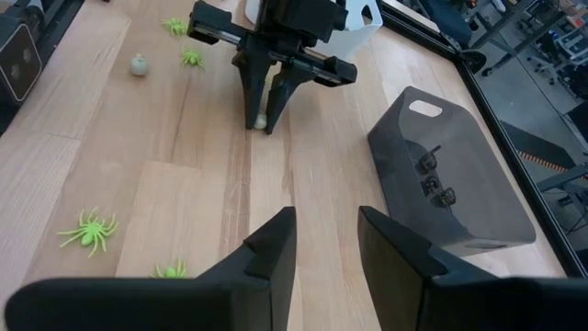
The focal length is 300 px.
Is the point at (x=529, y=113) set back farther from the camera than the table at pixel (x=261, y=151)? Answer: yep
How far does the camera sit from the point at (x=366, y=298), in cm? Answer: 28.3 centimeters
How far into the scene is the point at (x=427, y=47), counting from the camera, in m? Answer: 0.715 meters
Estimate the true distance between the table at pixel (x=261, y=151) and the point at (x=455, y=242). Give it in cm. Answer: 21.2 centimeters
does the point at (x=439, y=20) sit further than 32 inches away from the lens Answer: yep
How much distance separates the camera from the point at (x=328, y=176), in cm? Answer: 34.2 centimeters
